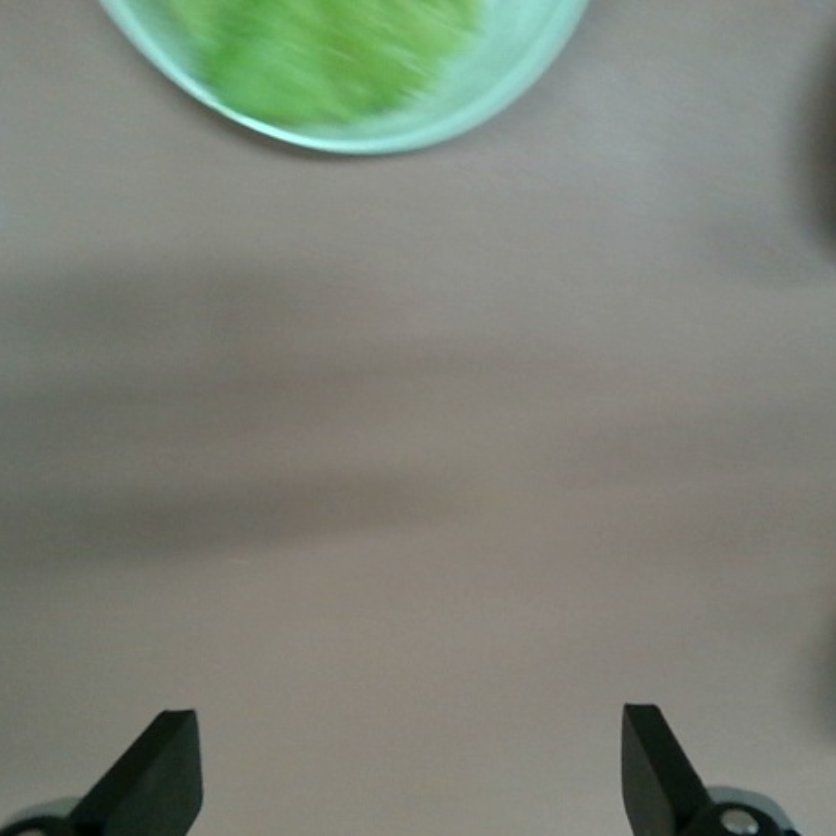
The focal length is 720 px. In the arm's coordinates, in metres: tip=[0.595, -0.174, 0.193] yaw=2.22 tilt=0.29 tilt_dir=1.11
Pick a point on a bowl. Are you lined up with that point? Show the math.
Bowl: at (521, 35)
Where the gripper would land: (383, 442)
Gap right in the picture: about 0.063 m
Gap up in the picture: about 0.173 m
Picture right, in the arm's axes = (cos(yaw), sin(yaw)) = (cos(2.22), sin(2.22)) = (-0.605, 0.797)
Picture up, in the arm's axes = (-sin(yaw), cos(yaw)) = (-0.797, -0.605)
Move = gap right * picture right + gap up * picture up = 0.063 * (-0.605, 0.797) + 0.173 * (-0.797, -0.605) = (-0.176, -0.054) m
Target = tip + move = (0.595, -0.174) + (-0.176, -0.054) = (0.419, -0.228) m
Length of the move = sqrt((-0.176)^2 + (-0.054)^2) = 0.184 m
Lined up (within 0.02 m)? 0.184 >= 0.02, so no
